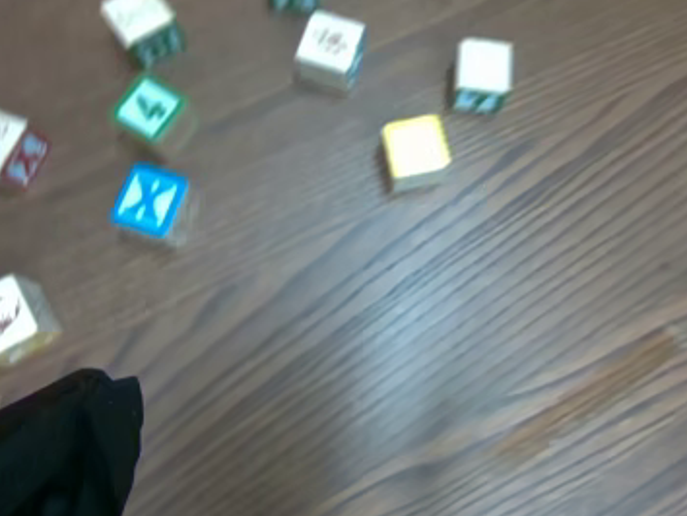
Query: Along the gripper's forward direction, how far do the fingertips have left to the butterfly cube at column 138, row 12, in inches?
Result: 11.1 inches
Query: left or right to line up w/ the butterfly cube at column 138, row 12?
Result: Left
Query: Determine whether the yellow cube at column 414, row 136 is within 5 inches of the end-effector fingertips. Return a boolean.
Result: False
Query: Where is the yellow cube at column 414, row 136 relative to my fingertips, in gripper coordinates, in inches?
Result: 0.3 inches left / 2.1 inches down / 9.8 inches forward
